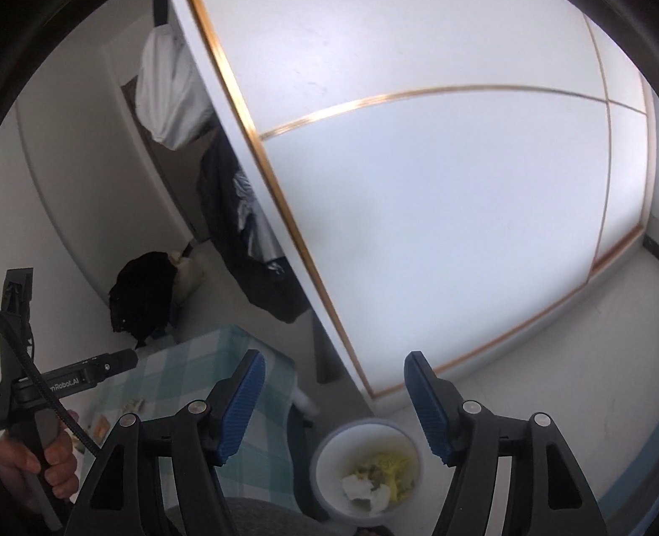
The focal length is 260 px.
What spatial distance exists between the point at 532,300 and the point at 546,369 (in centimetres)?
24.2

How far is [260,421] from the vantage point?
0.382 metres

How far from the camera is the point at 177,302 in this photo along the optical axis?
4.912ft

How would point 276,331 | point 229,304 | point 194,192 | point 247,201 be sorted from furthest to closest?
point 194,192 → point 229,304 → point 276,331 → point 247,201

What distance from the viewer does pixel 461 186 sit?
1.021 ft

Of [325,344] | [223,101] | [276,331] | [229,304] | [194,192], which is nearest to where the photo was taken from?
[223,101]

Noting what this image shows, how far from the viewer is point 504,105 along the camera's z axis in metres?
0.251

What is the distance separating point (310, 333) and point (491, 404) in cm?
68.4

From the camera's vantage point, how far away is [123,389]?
40.1 cm

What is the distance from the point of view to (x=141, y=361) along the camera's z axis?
45.9 centimetres

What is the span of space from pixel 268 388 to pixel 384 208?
1.284 ft

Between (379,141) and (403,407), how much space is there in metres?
0.634

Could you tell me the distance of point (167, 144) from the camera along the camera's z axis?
1.229ft

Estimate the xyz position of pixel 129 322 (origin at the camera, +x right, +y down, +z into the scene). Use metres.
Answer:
(-1.008, 0.251, 0.994)

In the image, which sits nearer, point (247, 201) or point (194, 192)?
point (247, 201)

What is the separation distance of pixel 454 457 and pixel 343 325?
35.0cm

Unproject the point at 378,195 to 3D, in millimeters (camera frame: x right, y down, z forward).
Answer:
(59, -88, 303)

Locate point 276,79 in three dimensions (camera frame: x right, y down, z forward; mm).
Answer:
(-56, -197, 214)

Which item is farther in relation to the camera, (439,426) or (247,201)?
(247,201)

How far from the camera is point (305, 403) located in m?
0.533

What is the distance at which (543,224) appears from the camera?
37.1 centimetres

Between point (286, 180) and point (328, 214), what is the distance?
6.5 centimetres

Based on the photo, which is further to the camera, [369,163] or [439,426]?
[369,163]
